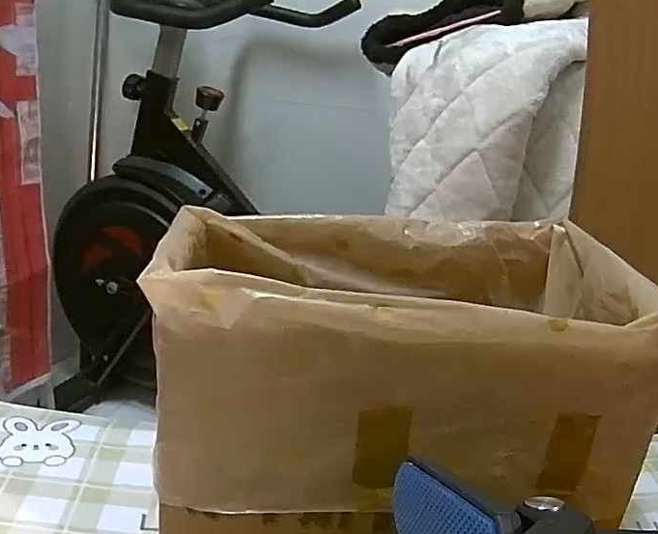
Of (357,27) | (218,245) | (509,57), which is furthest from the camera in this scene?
(357,27)

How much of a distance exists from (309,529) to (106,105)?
1.328 m

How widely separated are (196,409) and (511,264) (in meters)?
0.265

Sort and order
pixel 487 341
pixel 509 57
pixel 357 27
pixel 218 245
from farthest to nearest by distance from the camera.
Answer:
pixel 357 27 → pixel 509 57 → pixel 218 245 → pixel 487 341

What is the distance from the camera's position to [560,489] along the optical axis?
371 millimetres

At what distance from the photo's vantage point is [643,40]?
2.266ft

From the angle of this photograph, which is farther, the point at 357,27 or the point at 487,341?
the point at 357,27

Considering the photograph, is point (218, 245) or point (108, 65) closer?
point (218, 245)

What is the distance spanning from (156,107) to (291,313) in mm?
1025

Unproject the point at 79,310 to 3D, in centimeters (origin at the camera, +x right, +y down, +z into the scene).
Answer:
(-52.3, 9.2, 145.1)

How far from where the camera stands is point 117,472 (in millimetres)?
533

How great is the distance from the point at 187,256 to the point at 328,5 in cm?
105.8

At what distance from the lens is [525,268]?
51.8 cm

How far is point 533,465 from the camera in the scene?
367mm

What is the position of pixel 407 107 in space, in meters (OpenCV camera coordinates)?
(0.114, -0.220, 0.986)

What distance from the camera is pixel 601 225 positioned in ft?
2.510

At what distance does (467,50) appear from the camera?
92.9 cm

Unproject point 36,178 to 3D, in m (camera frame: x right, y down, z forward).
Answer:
(-0.472, -0.148, 1.098)

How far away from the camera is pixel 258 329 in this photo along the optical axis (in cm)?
34.6

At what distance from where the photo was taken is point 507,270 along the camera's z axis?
1.698 ft

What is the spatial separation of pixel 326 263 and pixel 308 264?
0.041 ft

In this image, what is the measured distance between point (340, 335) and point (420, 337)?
0.131ft
